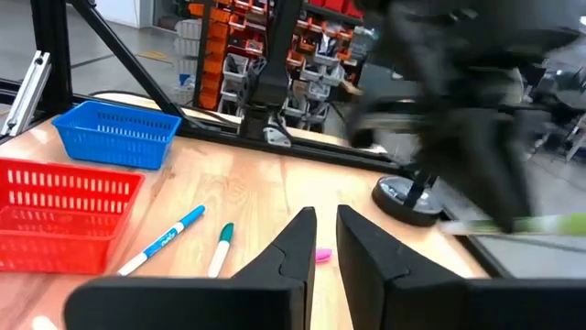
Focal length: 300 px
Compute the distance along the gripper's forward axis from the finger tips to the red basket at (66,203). Something like 19.9 cm.
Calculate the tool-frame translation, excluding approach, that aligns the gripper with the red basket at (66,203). The gripper should go 27.0 cm left and 10.0 cm down.
